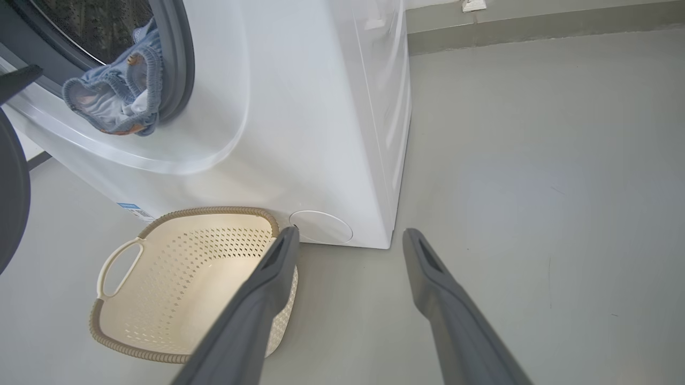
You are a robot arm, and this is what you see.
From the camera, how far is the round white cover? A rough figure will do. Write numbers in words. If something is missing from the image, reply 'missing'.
forty-two centimetres

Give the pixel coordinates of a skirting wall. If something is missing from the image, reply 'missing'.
x=534, y=26

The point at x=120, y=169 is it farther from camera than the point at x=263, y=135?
yes

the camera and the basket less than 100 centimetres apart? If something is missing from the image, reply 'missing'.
yes

